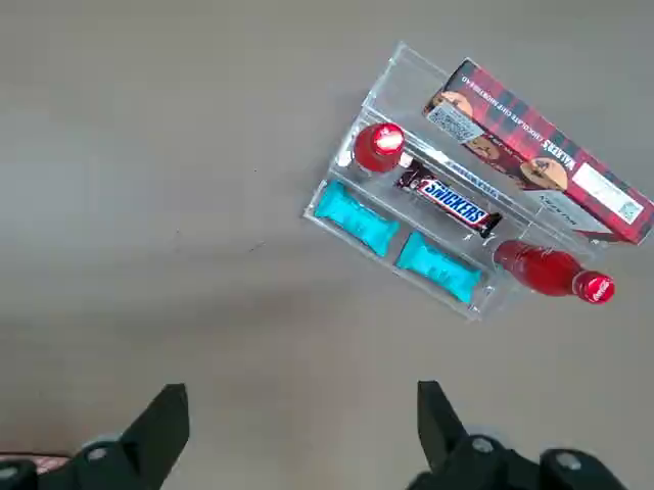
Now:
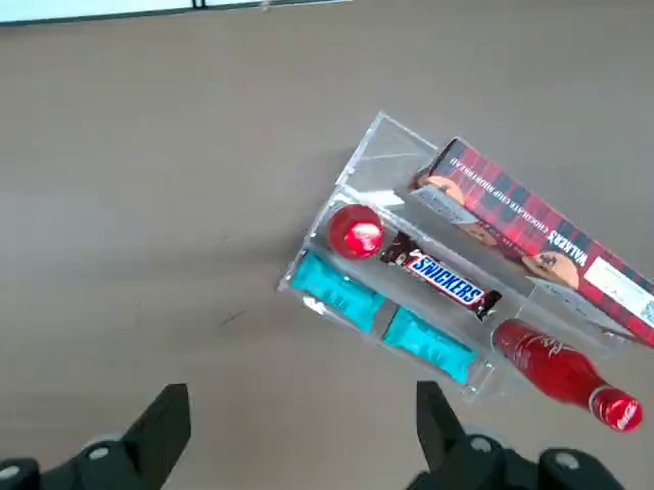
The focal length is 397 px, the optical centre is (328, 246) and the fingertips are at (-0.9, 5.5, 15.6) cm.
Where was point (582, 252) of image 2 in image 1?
[571, 158]
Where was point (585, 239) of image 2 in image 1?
[574, 147]
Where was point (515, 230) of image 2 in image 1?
[515, 139]
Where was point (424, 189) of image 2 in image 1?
[438, 107]
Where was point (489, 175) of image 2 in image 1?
[495, 91]
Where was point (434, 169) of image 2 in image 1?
[448, 86]
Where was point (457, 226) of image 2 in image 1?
[465, 144]
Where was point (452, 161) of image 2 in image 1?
[463, 79]
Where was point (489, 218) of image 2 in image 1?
[494, 129]
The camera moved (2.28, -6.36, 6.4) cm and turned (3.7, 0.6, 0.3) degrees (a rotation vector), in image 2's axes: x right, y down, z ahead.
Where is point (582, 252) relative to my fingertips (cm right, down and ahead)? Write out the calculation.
In image 1: (571, 158)
Lens distortion: small
Without the rotation = (571, 158) rotated by (-3.7, -0.6, -0.3) degrees = (562, 184)
Shift in y = 184 - 252 = -68 px
Pixels from centre = 184 - 246 = -62 px
Depth = (focal length * move down - pixels from centre * move ahead) / shift = (397 * (-6.36) - (-62) * 6.4) / (-68) = (-2524.92 - (-396.8)) / (-68) = -2128.12 / (-68) = 31.3 cm
Right of the camera ~ 20.3 cm
Down from the camera ~ 0.5 cm
Offset = (right, down, depth) - fingertips = (20.3, 0.5, 31.3) - (-0.9, 5.5, 15.6) = (21.2, -5.0, 15.7) cm
Between the fingers? no
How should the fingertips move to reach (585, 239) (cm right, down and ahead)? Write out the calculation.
In image 1: (574, 147)
Lens distortion: small
Without the rotation = (574, 147) rotated by (-3.7, -0.6, -0.3) degrees = (564, 173)
Shift in y = 173 - 239 = -66 px
Pixels from centre = 173 - 246 = -73 px
Depth = (focal length * move down - pixels from centre * move ahead) / shift = (397 * (-6.36) - (-73) * 6.4) / (-66) = (-2524.92 - (-467.2)) / (-66) = -2057.72 / (-66) = 31.2 cm
Right of the camera ~ 20.4 cm
Down from the camera ~ -0.6 cm
Offset = (right, down, depth) - fingertips = (20.4, -0.6, 31.2) - (-0.9, 5.5, 15.6) = (21.3, -6.1, 15.6) cm
Between the fingers? no
